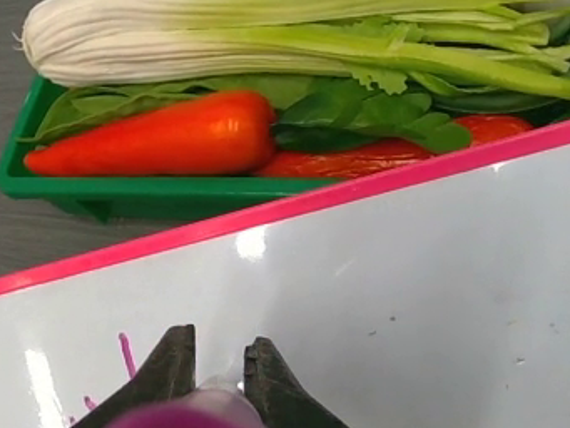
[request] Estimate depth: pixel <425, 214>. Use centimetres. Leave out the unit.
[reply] 17.5
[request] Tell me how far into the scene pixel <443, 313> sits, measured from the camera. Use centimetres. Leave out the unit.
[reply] 17.4
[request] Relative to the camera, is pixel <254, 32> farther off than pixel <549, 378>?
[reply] yes
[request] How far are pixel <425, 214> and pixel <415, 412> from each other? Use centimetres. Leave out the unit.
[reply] 5.3
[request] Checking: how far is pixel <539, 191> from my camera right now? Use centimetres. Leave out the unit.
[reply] 16.9
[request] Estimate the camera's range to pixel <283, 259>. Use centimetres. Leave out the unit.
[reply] 18.4
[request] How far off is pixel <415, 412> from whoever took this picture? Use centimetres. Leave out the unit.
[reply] 17.5
